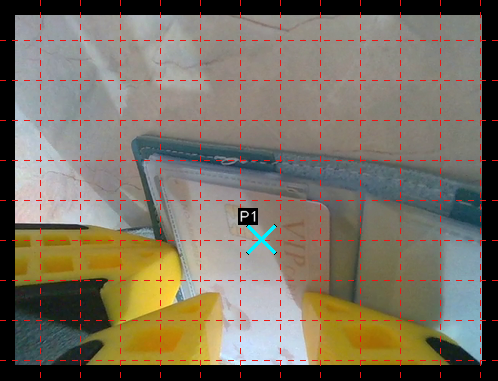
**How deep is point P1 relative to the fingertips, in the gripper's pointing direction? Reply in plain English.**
Approximately 0.3 inches.

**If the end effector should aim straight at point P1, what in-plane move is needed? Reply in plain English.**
0.0 inches left and 0.8 inches up in the gripper's own frame.

